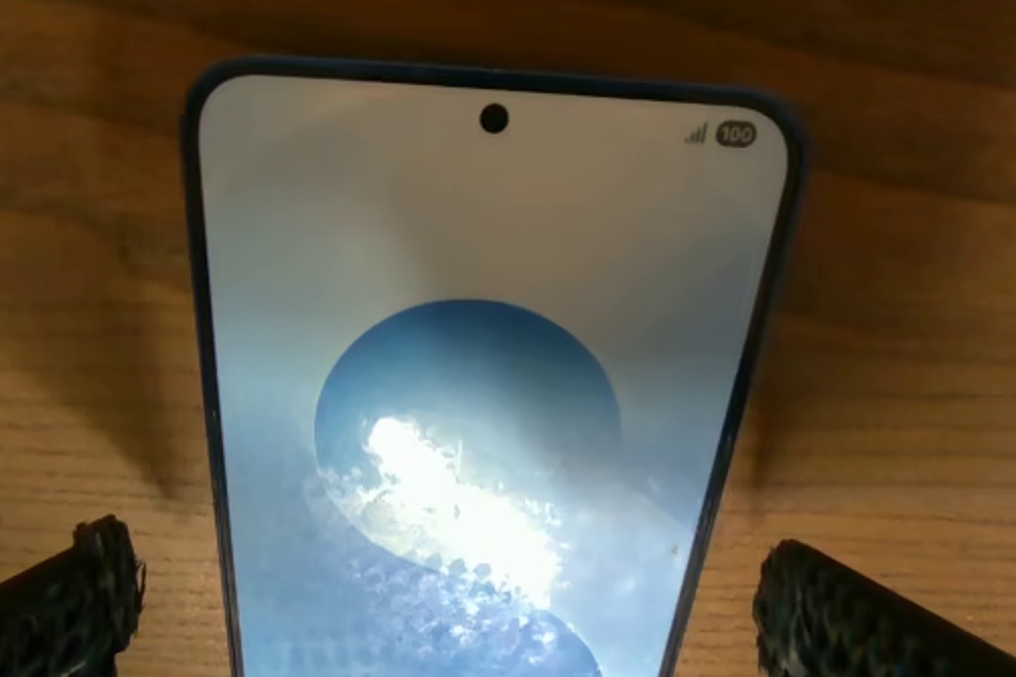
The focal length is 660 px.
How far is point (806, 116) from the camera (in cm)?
8.5
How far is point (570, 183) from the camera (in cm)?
8.2
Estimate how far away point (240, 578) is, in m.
0.106
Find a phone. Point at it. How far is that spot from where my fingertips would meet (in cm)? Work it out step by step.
Where the fingertips would meet: pixel (440, 582), depth ≈ 9.5 cm
Phone: pixel (489, 240), depth ≈ 8.4 cm
Forward = object depth - fingertip depth = 8.4 - 9.5 = -1.1 cm
Right of the fingertips ≈ 0.6 cm
Down from the fingertips ≈ -4.8 cm
Straight-line distance = sqrt(forward^2 + right^2 + down^2) = sqrt((-1.1)^2 + 0.6^2 + (-4.8)^2) = 5.0 cm
